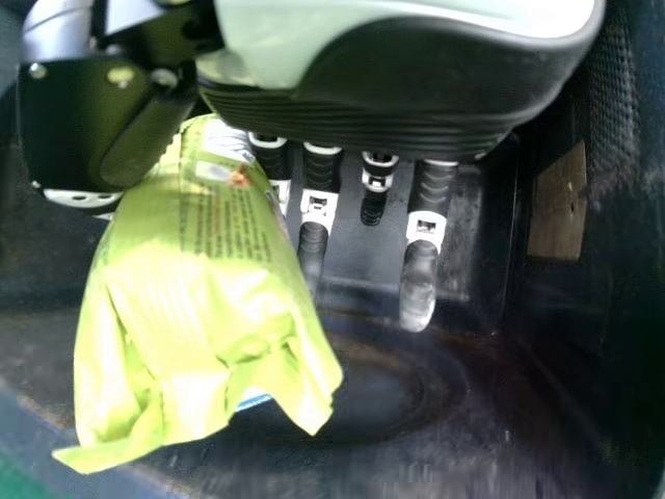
For this image, determine the depth of the spot at [507, 434].
A) 3 centimeters
B) 13 centimeters
C) 28 centimeters
D) 6 centimeters
B) 13 centimeters
depth of the spot at [591, 464]
A) 19 centimeters
B) 9 centimeters
C) 13 centimeters
D) 28 centimeters
B) 9 centimeters
Not the pixel distance, the real one: how far is the spot at [544, 141] from the spot at [358, 341]?
A) 42 centimeters
B) 20 centimeters
B) 20 centimeters
camera to the spot at [544, 141] distance pls
A) 50 centimeters
B) 23 centimeters
C) 10 centimeters
B) 23 centimeters
Which of these two is further from the camera: the spot at [615, 460], the spot at [358, 341]?
A) the spot at [358, 341]
B) the spot at [615, 460]
A) the spot at [358, 341]
